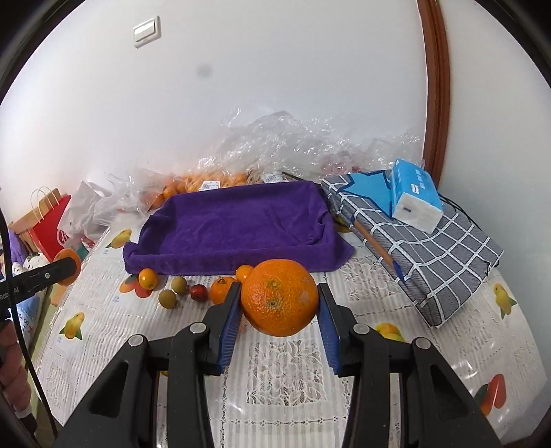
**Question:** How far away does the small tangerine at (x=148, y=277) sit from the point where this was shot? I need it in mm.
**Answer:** Approximately 276 millimeters.

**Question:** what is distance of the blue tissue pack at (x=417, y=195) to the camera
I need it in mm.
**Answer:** 289 millimeters from the camera.

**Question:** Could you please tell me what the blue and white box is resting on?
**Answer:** The blue and white box is resting on the dark checked item.

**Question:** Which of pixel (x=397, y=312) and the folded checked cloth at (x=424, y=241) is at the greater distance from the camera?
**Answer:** The folded checked cloth at (x=424, y=241) is more distant.

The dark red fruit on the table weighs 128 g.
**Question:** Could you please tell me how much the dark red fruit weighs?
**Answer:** The dark red fruit weighs 128 g.

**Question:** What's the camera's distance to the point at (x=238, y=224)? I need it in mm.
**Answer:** 393 millimeters, roughly.

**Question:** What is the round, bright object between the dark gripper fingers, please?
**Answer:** An orange fruit

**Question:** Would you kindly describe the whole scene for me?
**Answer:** A pale, speckled table with fruit patterns stands against a plain wall, with a purple item, a checked item and several small round fruits on it. Clear plastic bags lie towards the back. In the foreground, dark gripper fingers are around a round orange fruit.

